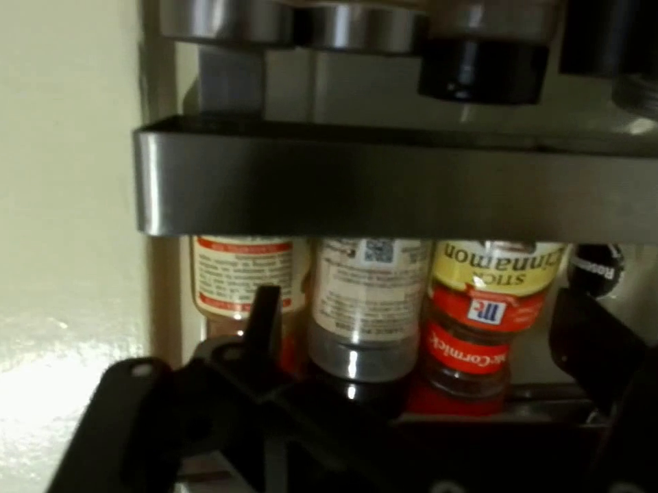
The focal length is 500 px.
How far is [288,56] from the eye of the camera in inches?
7.49

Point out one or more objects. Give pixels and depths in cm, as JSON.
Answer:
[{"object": "red-and-cream labelled bottle", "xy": [240, 273], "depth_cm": 16.5}, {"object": "red-orange cinnamon bottle", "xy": [484, 309], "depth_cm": 17.6}]

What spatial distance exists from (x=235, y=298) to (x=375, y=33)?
9.6cm

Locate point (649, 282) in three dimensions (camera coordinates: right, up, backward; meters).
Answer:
(0.125, -0.014, -0.198)

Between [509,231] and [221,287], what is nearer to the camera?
[509,231]

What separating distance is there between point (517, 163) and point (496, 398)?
4.29 inches

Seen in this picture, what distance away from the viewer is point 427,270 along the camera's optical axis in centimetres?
18.4

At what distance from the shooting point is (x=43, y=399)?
201 mm

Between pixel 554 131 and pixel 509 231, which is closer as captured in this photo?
pixel 509 231

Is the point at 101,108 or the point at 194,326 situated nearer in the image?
the point at 101,108

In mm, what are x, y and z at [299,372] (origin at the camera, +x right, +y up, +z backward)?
(-11, -48, -193)

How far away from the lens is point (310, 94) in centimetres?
19.6

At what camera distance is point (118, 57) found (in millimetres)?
166

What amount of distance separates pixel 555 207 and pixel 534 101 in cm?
5.8

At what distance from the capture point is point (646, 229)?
143 mm

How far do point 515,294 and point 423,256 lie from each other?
0.110 feet

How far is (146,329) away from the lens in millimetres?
198

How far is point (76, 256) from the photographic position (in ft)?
0.605
